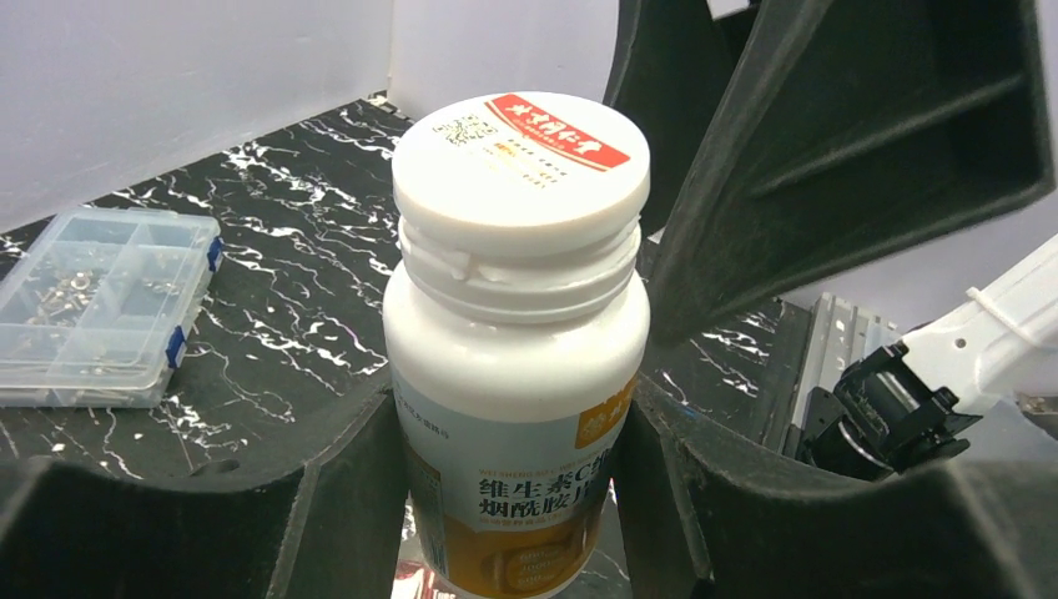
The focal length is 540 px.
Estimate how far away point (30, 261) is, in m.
0.449
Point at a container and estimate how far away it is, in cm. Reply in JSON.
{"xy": [104, 286], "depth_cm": 44.9}
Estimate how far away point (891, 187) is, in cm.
11.4
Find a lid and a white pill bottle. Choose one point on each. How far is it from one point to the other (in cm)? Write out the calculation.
Lid: pixel (523, 165), depth ≈ 7.7 cm
White pill bottle: pixel (515, 308), depth ≈ 7.7 cm
Gap in the image plane ≈ 2.0 cm
Depth gap = 7.7 - 7.7 = 0.0 cm
Total distance = sqrt(gap in the image plane^2 + depth gap^2) = sqrt(2.0^2 + 0.0^2) = 2.0 cm
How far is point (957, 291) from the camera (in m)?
0.637
